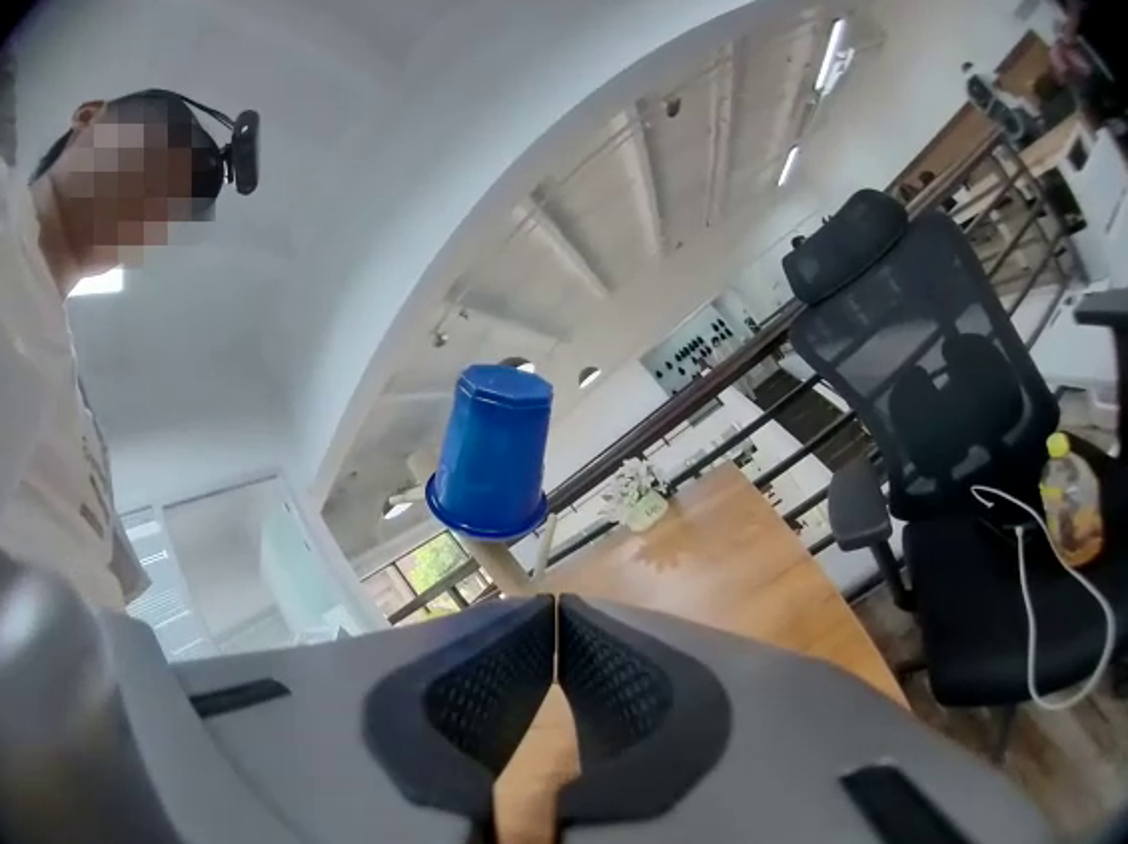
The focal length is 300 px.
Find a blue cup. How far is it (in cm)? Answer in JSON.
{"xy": [494, 449], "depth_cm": 14.1}
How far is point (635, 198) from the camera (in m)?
3.665
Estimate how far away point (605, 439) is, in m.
6.867
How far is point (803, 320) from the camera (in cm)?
60.9
